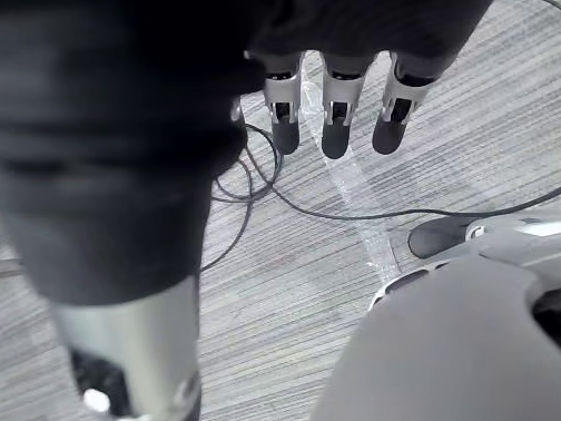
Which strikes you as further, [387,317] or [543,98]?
[543,98]

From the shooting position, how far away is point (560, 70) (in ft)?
1.64

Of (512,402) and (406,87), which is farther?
(406,87)

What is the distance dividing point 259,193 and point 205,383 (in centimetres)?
43.8

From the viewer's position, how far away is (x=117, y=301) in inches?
2.39

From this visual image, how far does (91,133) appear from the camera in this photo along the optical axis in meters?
0.05

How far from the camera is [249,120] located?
2.247 ft

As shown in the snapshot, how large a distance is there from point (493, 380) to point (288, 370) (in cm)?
66.2

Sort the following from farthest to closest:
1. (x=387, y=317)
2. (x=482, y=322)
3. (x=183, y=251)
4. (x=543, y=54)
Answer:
(x=543, y=54) → (x=387, y=317) → (x=482, y=322) → (x=183, y=251)

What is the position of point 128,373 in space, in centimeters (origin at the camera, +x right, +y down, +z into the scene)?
(-3.0, 3.2, 6.6)

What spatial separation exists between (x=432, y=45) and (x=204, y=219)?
7.3 cm

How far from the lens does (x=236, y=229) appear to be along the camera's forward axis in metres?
0.70

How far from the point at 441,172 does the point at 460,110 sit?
0.340 ft

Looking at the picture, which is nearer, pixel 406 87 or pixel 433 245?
pixel 406 87

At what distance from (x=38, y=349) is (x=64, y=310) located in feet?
3.68

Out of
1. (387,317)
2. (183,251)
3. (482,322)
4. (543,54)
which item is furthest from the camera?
(543,54)

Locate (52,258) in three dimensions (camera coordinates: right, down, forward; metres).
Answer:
(-0.037, 0.008, 0.056)

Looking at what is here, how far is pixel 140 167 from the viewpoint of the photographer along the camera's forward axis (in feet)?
0.17

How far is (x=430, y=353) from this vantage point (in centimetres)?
9.1

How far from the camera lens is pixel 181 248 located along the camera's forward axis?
6.3cm

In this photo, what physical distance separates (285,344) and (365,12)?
67.7cm

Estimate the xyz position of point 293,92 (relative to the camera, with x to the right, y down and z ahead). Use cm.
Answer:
(0.6, -5.1, 14.7)

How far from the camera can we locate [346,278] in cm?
62.6
